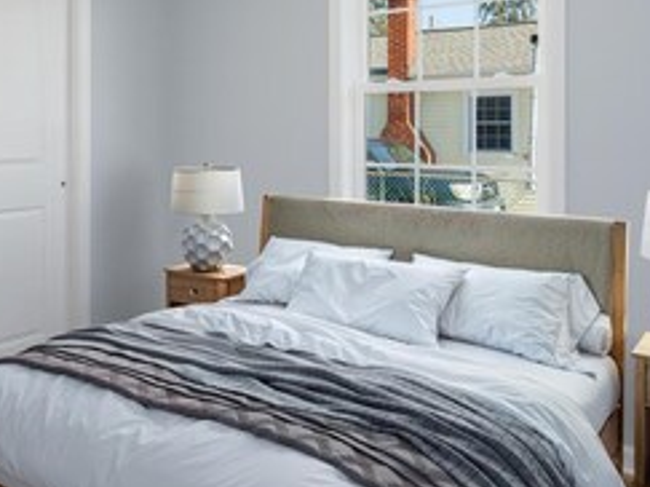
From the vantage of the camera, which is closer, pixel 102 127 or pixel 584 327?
pixel 584 327

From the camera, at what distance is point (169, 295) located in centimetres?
364

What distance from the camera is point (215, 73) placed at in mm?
4011

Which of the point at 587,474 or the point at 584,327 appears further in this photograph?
the point at 584,327

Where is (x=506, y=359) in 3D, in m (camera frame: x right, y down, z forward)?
(0.59, 0.37, 2.56)

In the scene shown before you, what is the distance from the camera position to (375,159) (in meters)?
3.72

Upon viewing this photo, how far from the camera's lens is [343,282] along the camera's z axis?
2.88m

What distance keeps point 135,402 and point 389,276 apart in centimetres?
120

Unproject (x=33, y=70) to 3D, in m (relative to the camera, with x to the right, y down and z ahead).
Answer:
(-1.51, -0.89, 3.43)

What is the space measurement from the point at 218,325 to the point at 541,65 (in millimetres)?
1800

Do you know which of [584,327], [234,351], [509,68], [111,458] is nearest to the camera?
[111,458]

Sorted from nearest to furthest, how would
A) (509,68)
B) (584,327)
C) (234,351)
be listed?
(234,351) < (584,327) < (509,68)

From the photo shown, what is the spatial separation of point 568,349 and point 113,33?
2.78 metres

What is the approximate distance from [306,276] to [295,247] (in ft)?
1.19

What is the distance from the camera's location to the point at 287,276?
10.3 feet

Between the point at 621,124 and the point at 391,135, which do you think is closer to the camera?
the point at 621,124

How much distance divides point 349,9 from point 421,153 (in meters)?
0.83

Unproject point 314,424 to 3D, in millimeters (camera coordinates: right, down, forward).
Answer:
(-40, 428, 1840)

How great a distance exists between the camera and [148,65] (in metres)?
4.06

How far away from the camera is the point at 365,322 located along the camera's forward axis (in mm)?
2738

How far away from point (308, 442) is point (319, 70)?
2350 millimetres

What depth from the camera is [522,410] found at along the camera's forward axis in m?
2.05

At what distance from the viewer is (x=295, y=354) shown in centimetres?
233
